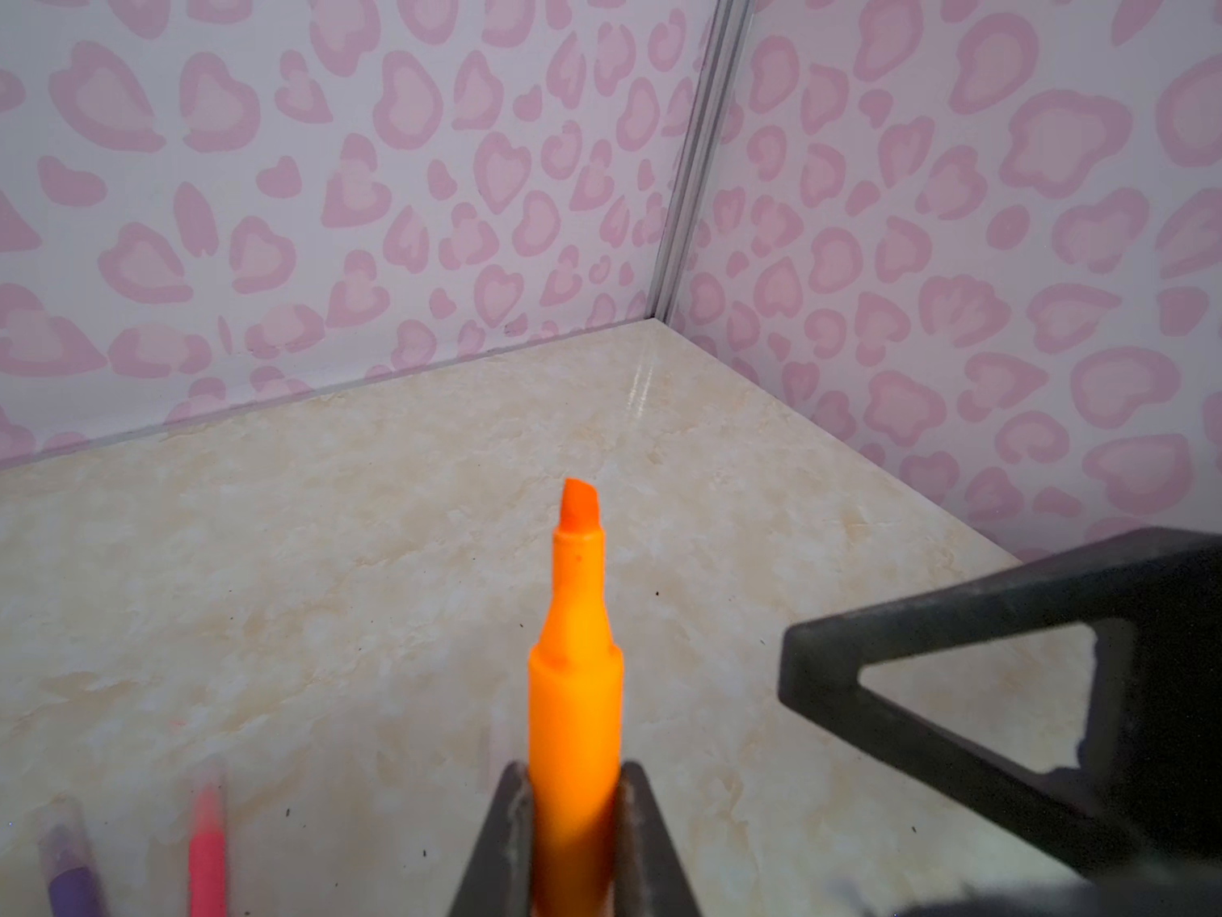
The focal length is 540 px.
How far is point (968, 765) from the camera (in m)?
0.107
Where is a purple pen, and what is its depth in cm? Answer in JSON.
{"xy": [65, 846], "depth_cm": 27.0}
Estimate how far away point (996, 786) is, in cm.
10.6
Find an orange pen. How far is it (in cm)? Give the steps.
Position in the image: (577, 658)
Edge pixels: (529, 723), (620, 723)
Apparent span = 620 - 529 = 91 px
Real span ~ 1.3 cm
Depth = focal length * real span / apparent span = 540 * 1.3 / 91 = 7.7 cm
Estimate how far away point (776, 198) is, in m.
0.695
